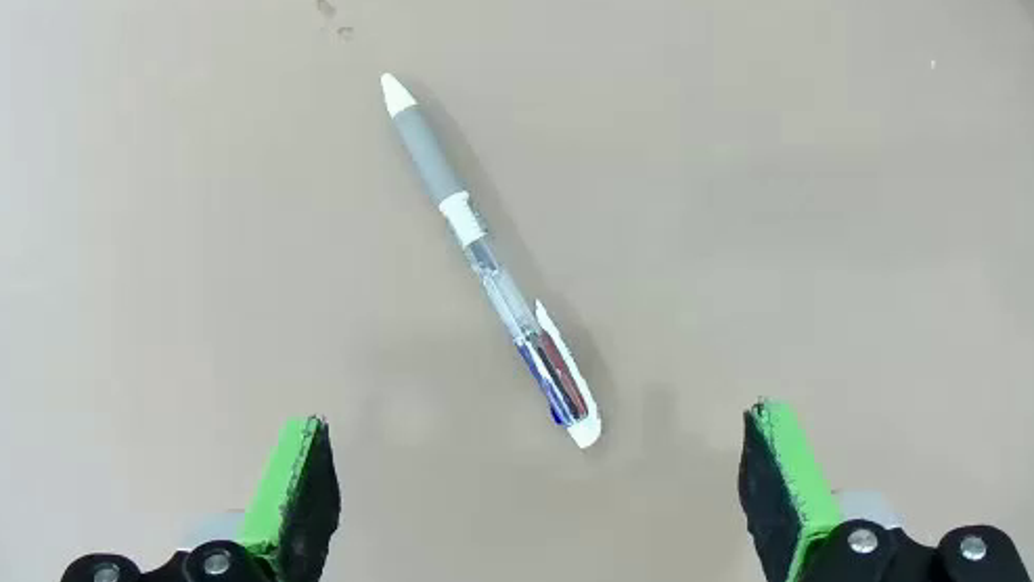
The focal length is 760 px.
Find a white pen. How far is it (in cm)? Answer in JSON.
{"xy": [482, 262], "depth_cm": 24.2}
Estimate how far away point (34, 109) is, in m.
0.284
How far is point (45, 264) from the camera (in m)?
0.275
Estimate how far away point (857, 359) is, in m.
0.229
